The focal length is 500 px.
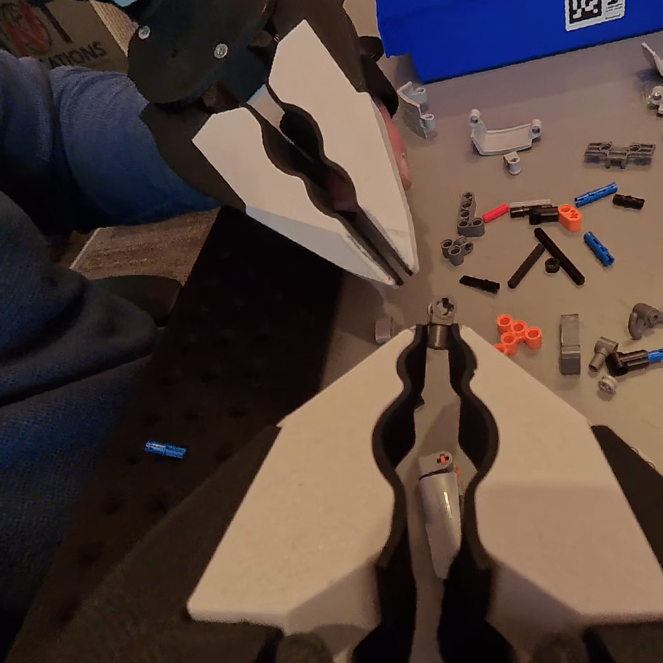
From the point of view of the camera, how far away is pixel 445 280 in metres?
0.271

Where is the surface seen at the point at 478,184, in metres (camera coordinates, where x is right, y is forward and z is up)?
(0.098, 0.312, 0.092)

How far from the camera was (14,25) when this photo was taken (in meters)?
2.659

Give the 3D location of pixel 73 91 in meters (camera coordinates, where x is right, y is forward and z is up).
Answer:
(-0.161, 0.403, 0.159)

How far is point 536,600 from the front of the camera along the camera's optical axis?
58 millimetres

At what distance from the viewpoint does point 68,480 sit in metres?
0.263

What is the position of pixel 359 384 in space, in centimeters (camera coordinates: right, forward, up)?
(0.8, 10.6, -1.1)

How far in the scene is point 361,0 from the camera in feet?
1.919

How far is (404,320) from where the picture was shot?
0.866 ft

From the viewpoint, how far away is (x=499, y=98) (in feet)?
1.195

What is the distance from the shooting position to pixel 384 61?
47.1cm

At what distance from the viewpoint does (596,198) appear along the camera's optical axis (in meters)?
0.261
